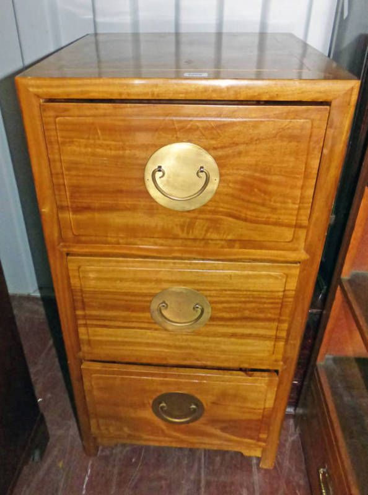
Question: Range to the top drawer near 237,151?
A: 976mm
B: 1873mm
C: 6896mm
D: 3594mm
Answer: A

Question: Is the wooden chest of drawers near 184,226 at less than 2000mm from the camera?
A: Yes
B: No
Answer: A

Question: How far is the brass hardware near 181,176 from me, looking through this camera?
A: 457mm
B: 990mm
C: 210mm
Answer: B

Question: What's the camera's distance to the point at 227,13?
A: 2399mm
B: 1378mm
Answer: B

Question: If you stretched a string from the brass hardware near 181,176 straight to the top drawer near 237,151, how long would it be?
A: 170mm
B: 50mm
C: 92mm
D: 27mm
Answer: C

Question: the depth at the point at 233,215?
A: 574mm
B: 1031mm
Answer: B

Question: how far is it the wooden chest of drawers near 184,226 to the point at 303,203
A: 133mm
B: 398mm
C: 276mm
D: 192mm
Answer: D

